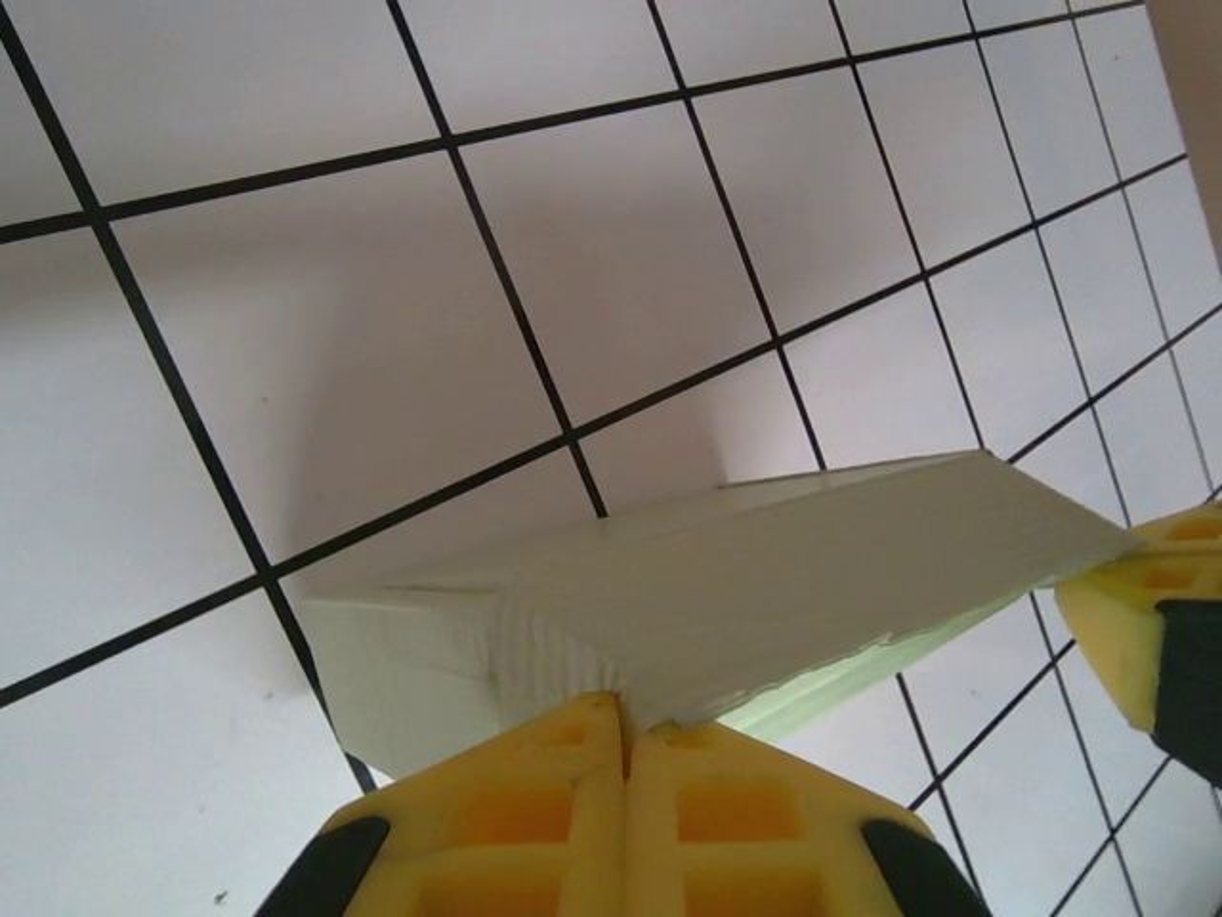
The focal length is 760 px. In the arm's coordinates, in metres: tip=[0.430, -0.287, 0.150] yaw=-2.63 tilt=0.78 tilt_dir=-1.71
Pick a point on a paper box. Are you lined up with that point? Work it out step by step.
Paper box: at (694, 639)
Where the gripper would land if it went straight down: (511, 698)
Error right in the picture ≈ 0.009 m
Error up in the picture ≈ 0.012 m
Picture right, in the arm's axes = (cos(yaw), sin(yaw)) = (cos(-2.63), sin(-2.63)) = (-0.872, -0.490)
Picture up, in the arm's axes = (-sin(yaw), cos(yaw)) = (0.490, -0.872)
Move = error right * picture right + error up * picture up = 0.009 * (-0.872, -0.490) + 0.012 * (0.490, -0.872) = (-0.002, -0.015) m
New position = tip + move = (0.430, -0.287) + (-0.002, -0.015) = (0.428, -0.302) m
Distance to move = sqrt((-0.002)^2 + (-0.015)^2) = 0.015 m
Lined up (within 0.02 m)? 0.015 < 0.02, so yes
